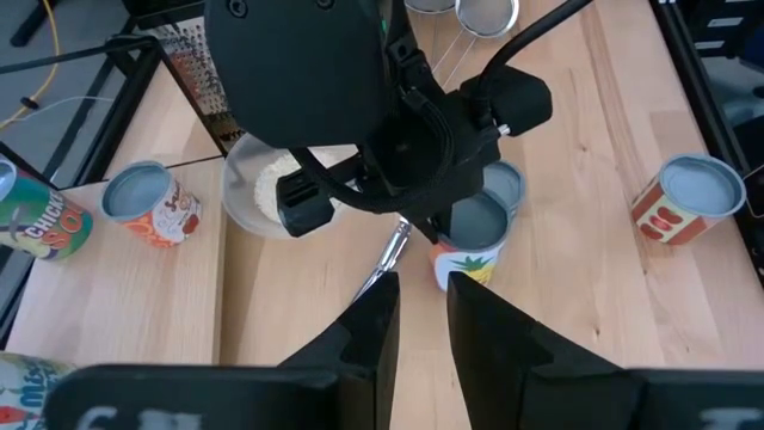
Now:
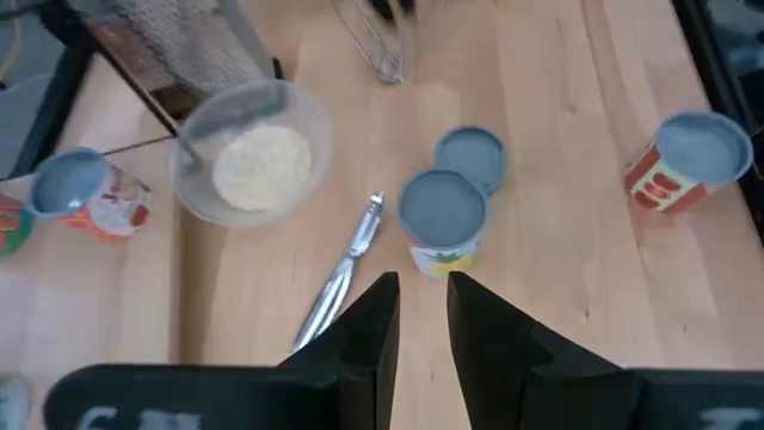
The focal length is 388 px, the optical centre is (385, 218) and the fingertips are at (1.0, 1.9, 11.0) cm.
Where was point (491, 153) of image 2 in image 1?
[510, 182]
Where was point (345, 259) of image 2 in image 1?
[374, 274]
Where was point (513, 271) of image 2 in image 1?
[530, 288]
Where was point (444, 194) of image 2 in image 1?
[470, 205]
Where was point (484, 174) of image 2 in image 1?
[504, 199]
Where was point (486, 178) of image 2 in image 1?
[506, 202]
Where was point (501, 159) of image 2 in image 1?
[520, 189]
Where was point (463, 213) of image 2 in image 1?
[487, 222]
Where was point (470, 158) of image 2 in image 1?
[492, 185]
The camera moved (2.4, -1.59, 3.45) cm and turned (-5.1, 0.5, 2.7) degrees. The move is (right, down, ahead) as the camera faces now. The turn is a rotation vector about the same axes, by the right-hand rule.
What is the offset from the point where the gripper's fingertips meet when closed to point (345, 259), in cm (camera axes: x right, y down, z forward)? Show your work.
Same point in image 1: (374, 274)
Lens distortion: small
Corrected for the turn = (374, 274) rotated by (5.1, -0.5, -2.7) degrees = (373, 240)
Shift in x = 373 - 345 = 28 px
Pixels from centre = 373 - 385 = -12 px
Depth = (focal length · move right - pixels from centre · move ahead) / shift = (388 · 2.4 - (-12) · 3.45) / 28 = (931.2 - (-41.4)) / 28 = 972.6 / 28 = 34.7 cm
Right of the camera = (x - centre x) · depth / focal length = (345 - 385) · 34.7 / 388 = -3.6 cm
Down from the camera = (y - centre y) · depth / focal length = (259 - 218) · 34.7 / 388 = 3.7 cm
From the fingertips = (right, down, depth) - fingertips = (-3.6, 3.7, 34.7) - (1.0, 1.9, 11.0) = (-4.6, 1.8, 23.7) cm
Is that point where the fingertips would close? no
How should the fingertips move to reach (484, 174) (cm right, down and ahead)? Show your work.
Same point in image 1: (504, 199)
Lens distortion: small
Corrected for the turn = (504, 199) rotated by (5.1, -0.5, -2.7) degrees = (500, 159)
Shift in x = 500 - 484 = 16 px
Pixels from centre = 500 - 385 = 115 px
Depth = (focal length · move right - pixels from centre · move ahead) / shift = (388 · 2.4 - 115 · 3.45) / 16 = (931.2 - 396.75) / 16 = 534.45 / 16 = 33.4 cm
Right of the camera = (x - centre x) · depth / focal length = (484 - 385) · 33.4 / 388 = 8.5 cm
Down from the camera = (y - centre y) · depth / focal length = (174 - 218) · 33.4 / 388 = -3.8 cm
From the fingertips = (right, down, depth) - fingertips = (8.5, -3.8, 33.4) - (1.0, 1.9, 11.0) = (7.5, -5.7, 22.4) cm
Is that point where the fingertips would close? no
